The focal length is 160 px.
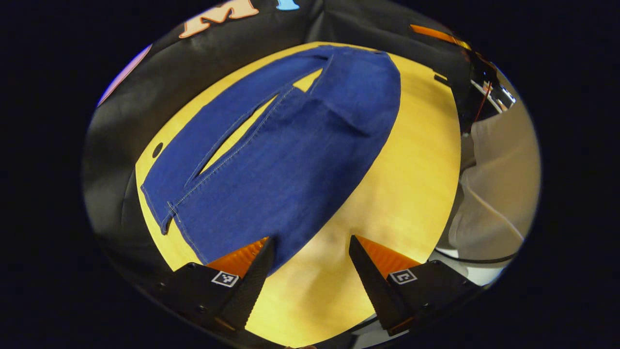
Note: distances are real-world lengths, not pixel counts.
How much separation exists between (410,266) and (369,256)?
3.5cm

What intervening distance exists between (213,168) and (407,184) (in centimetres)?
27.9

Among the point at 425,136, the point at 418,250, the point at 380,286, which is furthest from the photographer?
the point at 425,136

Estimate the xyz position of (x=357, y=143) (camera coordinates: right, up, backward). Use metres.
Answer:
(0.064, 0.051, -0.195)

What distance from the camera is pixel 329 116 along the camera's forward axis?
0.669 feet

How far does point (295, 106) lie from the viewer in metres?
0.210

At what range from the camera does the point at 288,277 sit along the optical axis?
150mm

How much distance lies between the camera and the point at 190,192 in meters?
0.193

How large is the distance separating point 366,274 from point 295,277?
0.101 meters

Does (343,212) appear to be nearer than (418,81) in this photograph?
Yes

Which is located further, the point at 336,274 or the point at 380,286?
the point at 336,274

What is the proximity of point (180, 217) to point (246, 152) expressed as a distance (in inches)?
6.52

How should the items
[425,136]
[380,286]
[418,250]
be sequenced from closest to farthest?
[380,286], [418,250], [425,136]

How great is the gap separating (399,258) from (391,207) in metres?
0.087

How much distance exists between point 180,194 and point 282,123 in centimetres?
21.4

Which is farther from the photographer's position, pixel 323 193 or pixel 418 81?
pixel 418 81

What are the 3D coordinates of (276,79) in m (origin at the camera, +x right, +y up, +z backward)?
(-0.075, 0.250, -0.280)

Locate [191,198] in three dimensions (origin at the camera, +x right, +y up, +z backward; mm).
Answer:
(-186, -39, -189)

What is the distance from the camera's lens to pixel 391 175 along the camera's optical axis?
0.583 ft

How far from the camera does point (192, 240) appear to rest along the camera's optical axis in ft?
0.531

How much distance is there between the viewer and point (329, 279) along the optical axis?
14.5cm

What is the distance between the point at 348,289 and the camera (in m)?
0.136

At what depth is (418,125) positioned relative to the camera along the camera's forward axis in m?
0.202
